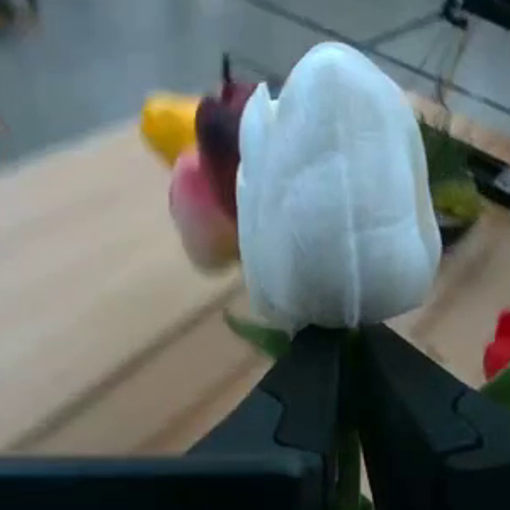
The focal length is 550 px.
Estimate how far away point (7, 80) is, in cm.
245.5
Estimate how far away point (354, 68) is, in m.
0.09
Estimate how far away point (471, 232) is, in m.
0.69
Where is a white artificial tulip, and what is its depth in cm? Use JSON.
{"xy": [337, 228], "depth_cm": 9.2}
